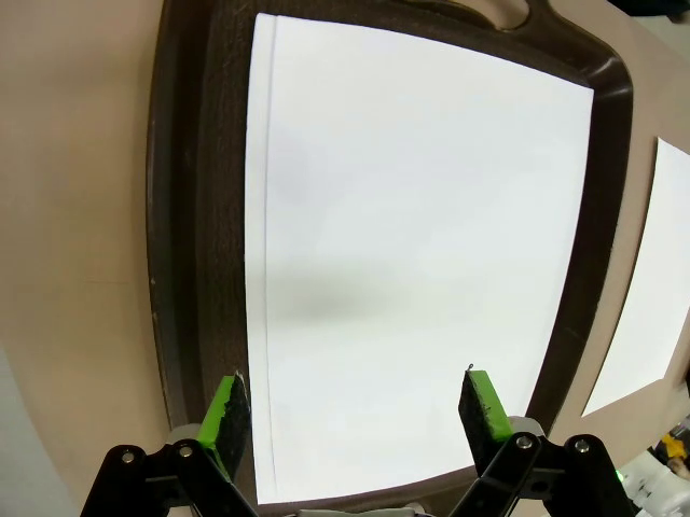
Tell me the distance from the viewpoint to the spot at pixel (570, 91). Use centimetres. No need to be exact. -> 21 centimetres
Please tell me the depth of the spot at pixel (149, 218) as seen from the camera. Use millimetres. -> 158 millimetres
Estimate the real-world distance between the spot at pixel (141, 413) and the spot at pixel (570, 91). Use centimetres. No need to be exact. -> 34 centimetres
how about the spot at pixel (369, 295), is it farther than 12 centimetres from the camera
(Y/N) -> Y
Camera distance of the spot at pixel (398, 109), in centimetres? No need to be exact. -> 19 centimetres
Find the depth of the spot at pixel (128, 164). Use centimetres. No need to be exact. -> 16 centimetres
